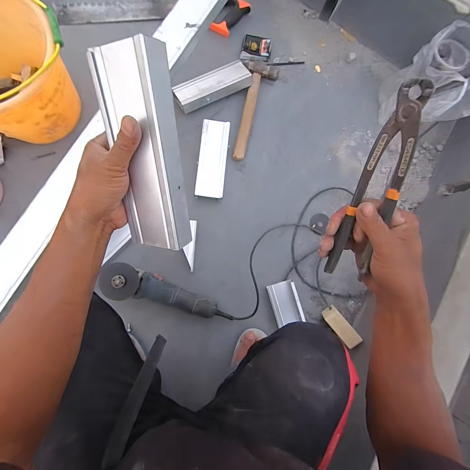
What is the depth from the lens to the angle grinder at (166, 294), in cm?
62.3
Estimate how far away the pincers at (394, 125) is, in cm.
27.2
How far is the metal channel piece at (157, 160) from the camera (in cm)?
28.2
